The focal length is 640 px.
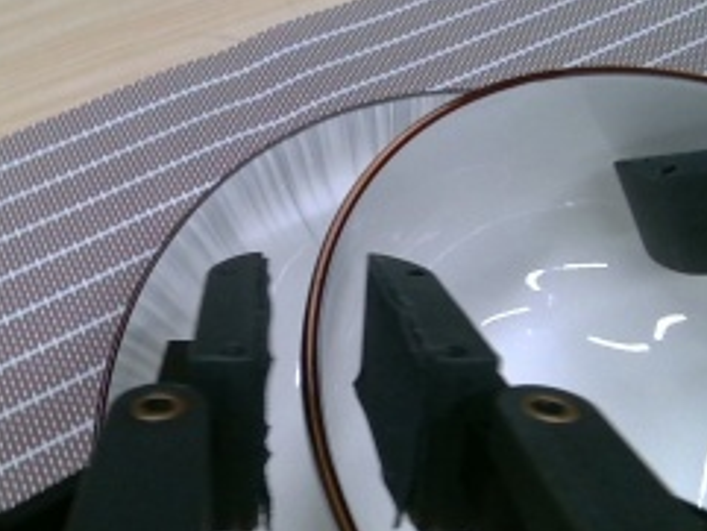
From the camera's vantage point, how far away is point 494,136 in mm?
123

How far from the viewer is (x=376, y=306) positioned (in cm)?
9.3

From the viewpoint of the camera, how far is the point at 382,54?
8.95 inches

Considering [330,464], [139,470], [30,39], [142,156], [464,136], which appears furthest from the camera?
[30,39]

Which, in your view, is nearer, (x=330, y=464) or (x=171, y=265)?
(x=330, y=464)

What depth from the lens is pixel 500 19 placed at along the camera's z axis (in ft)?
0.795

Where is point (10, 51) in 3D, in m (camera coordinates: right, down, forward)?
(-0.122, -0.076, 0.212)

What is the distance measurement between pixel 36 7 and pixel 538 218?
0.644 feet

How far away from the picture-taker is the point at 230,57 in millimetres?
220

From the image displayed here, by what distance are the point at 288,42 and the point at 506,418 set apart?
0.188 m

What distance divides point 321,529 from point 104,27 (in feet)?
0.609

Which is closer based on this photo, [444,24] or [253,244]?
[253,244]

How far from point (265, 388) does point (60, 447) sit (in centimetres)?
9.8

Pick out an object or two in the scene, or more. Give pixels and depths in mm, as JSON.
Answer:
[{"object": "plate", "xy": [250, 203], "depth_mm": 161}, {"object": "bowl", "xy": [591, 265], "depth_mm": 153}]

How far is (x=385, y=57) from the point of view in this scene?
0.227 metres

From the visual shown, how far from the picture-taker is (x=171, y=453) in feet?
0.203

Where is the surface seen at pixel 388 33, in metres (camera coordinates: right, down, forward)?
(0.012, -0.083, 0.233)

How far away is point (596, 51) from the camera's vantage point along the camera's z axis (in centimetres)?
23.8
